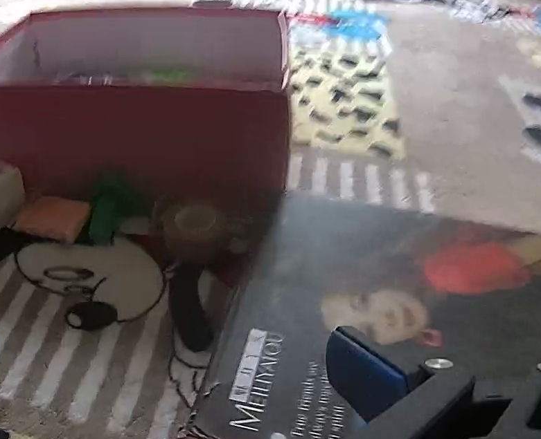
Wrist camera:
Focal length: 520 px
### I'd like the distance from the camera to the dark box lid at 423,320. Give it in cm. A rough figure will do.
Approximately 29 centimetres.

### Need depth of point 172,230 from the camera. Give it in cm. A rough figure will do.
Estimated at 35 centimetres.

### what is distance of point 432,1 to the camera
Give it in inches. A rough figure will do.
About 39 inches.

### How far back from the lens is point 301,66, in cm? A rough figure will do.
That's 64 centimetres.

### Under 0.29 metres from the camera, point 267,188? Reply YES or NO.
NO

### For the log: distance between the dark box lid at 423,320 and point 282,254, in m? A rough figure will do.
About 0.10 metres, straight-line.

